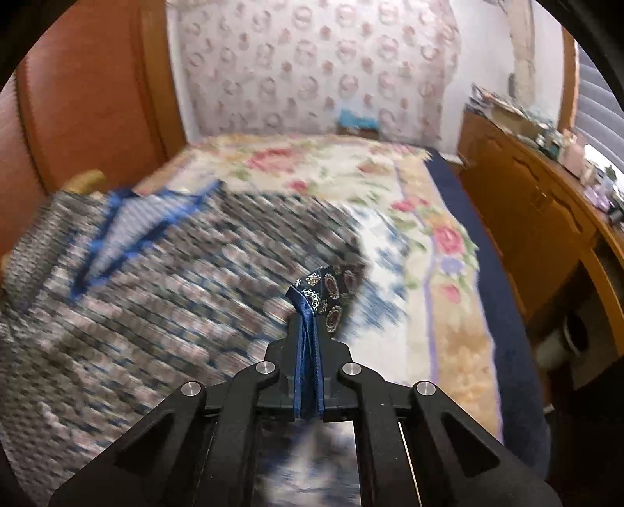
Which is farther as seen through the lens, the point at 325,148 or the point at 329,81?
the point at 329,81

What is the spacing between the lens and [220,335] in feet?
0.506

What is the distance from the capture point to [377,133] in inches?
59.61

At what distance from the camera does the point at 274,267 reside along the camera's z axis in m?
0.195

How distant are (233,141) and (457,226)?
1.238 meters

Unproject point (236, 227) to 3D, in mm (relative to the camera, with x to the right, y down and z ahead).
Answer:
(-69, -31, 233)

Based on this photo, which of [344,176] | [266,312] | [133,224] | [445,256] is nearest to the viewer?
[266,312]

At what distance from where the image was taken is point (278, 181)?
89.1 centimetres

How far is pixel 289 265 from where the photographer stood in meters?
0.197

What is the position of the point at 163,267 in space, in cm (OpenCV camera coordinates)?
(-13.7, 0.8, 20.3)

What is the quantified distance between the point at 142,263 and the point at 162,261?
0.095 ft

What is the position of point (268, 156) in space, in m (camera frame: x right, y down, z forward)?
(-0.178, -0.492, 1.079)

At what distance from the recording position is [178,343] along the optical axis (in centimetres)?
15.1

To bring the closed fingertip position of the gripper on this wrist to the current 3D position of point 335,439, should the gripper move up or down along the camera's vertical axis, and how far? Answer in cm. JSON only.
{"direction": "down", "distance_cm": 6.7}

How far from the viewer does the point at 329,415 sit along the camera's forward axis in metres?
0.067

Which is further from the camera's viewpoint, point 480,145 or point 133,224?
point 480,145

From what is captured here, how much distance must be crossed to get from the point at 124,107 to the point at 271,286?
1.301 m

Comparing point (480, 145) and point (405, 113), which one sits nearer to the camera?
point (480, 145)

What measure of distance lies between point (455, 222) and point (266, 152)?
92.8cm

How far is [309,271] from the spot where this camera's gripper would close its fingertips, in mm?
68

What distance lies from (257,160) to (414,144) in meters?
1.373

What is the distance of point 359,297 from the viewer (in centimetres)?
18.3

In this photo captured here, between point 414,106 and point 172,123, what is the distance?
1992 mm

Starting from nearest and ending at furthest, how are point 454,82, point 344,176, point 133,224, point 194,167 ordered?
point 133,224 < point 344,176 < point 194,167 < point 454,82

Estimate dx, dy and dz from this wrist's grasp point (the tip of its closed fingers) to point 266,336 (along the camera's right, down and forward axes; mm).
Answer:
(-27, 15, 22)

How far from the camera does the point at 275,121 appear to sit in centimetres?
179.2

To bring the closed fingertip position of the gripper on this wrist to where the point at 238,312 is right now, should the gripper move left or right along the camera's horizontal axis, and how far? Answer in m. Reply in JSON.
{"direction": "left", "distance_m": 0.049}
